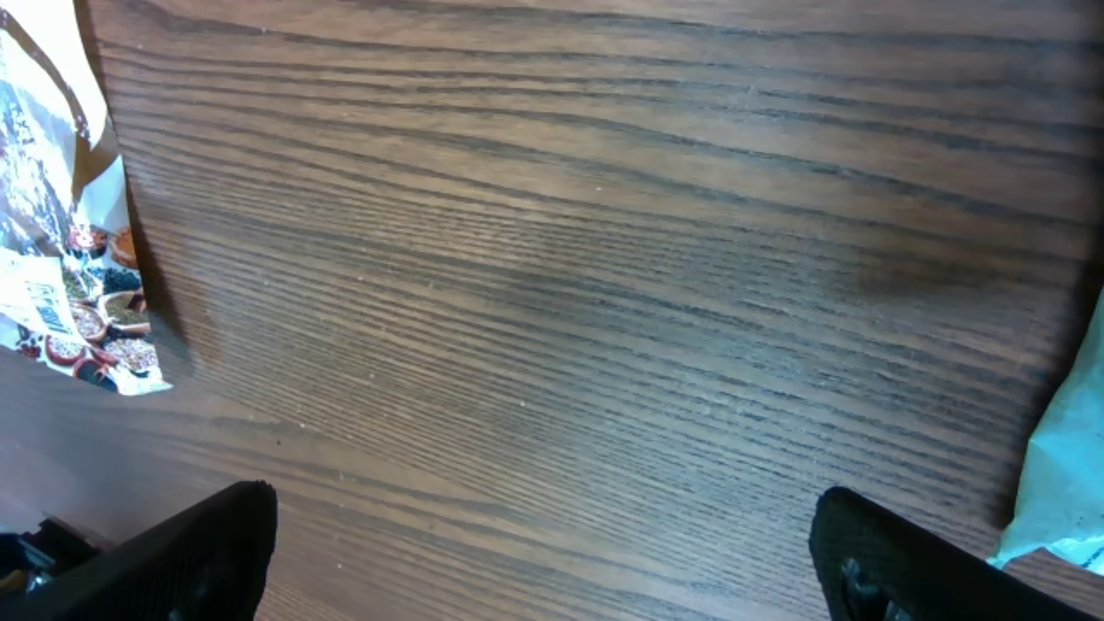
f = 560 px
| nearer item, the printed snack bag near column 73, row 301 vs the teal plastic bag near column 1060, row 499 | teal plastic bag |
